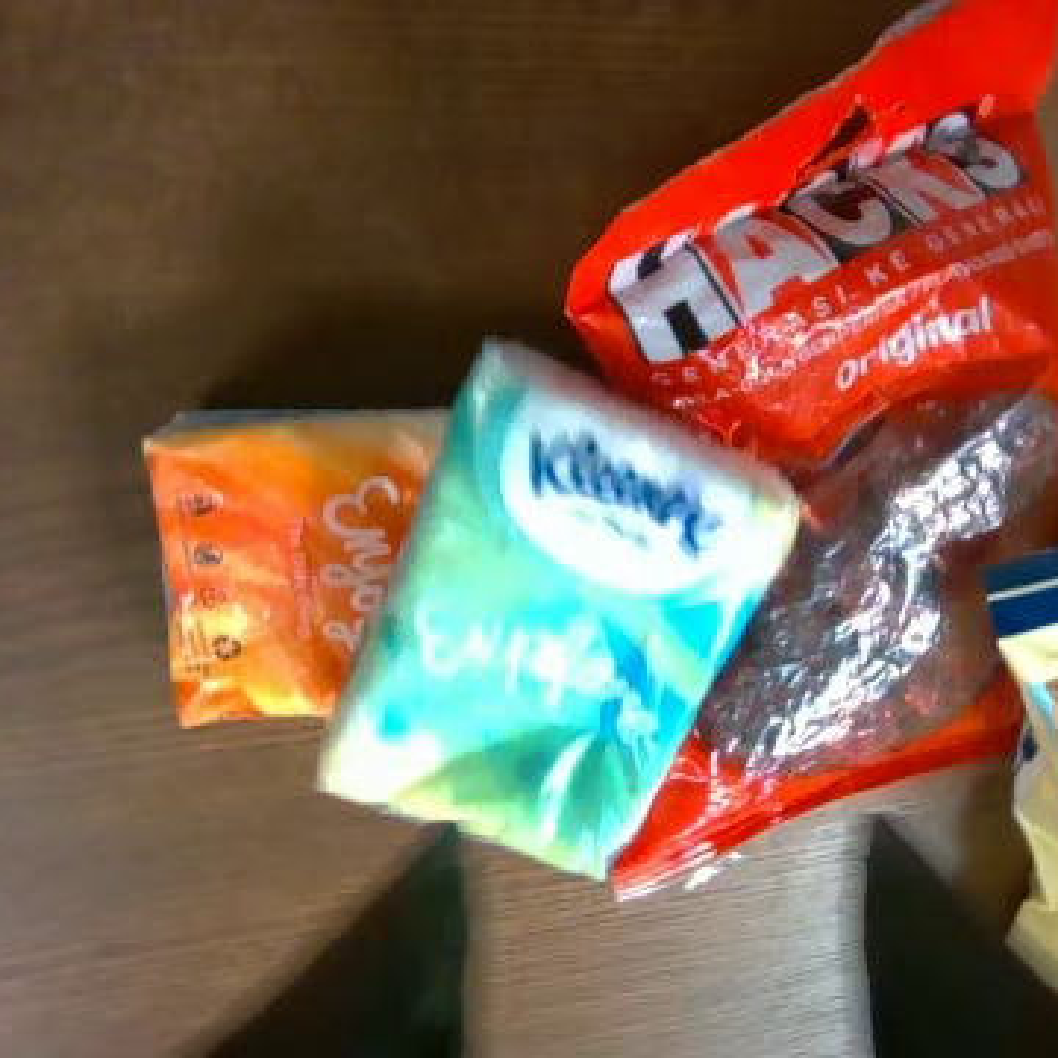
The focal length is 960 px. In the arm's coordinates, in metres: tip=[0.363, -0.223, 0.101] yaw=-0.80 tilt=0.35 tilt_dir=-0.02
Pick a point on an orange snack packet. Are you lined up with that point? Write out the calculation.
Orange snack packet: pixel (289, 489)
Going straight down, the gripper lands at: (584, 687)
Gap right in the picture ≈ -0.043 m
Gap up in the picture ≈ 0.028 m
Picture right, in the arm's axes = (cos(yaw), sin(yaw)) = (cos(-0.80), sin(-0.80)) = (0.697, -0.717)
Picture up, in the arm's axes = (-sin(yaw), cos(yaw)) = (0.717, 0.697)
Move = gap right × picture right + gap up × picture up = -0.043 × (0.697, -0.717) + 0.028 × (0.717, 0.697) = (-0.010, 0.050) m
New position = tip + move = (0.363, -0.223) + (-0.010, 0.050) = (0.353, -0.173) m
Length of the move = √((-0.010)² + 0.050²) = 0.051 m
Lined up (within 0.02 m)? 0.051 ≥ 0.02, so no
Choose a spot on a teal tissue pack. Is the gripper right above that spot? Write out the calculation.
Teal tissue pack: pixel (601, 533)
Going straight down, the gripper lands at: (584, 687)
Gap right in the picture ≈ 0.002 m
Gap up in the picture ≈ 0.024 m
Picture right, in the arm's axes = (cos(yaw), sin(yaw)) = (cos(-0.80), sin(-0.80)) = (0.697, -0.717)
Picture up, in the arm's axes = (-sin(yaw), cos(yaw)) = (0.717, 0.697)
Move = gap right × picture right + gap up × picture up = 0.002 × (0.697, -0.717) + 0.024 × (0.717, 0.697) = (0.019, 0.015) m
New position = tip + move = (0.363, -0.223) + (0.019, 0.015) = (0.382, -0.208) m
Length of the move = √(0.019² + 0.015²) = 0.024 m
Lined up (within 0.02 m)? 0.024 ≥ 0.02, so no
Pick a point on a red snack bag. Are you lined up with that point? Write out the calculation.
Red snack bag: pixel (818, 295)
Going straight down, the gripper lands at: (584, 687)
Gap right in the picture ≈ 0.043 m
Gap up in the picture ≈ 0.059 m
Picture right, in the arm's axes = (cos(yaw), sin(yaw)) = (cos(-0.80), sin(-0.80)) = (0.697, -0.717)
Picture up, in the arm's axes = (-sin(yaw), cos(yaw)) = (0.717, 0.697)
Move = gap right × picture right + gap up × picture up = 0.043 × (0.697, -0.717) + 0.059 × (0.717, 0.697) = (0.072, 0.010) m
New position = tip + move = (0.363, -0.223) + (0.072, 0.010) = (0.435, -0.213) m
Length of the move = √(0.072² + 0.010²) = 0.073 m
Lined up (within 0.02 m)? 0.073 ≥ 0.02, so no
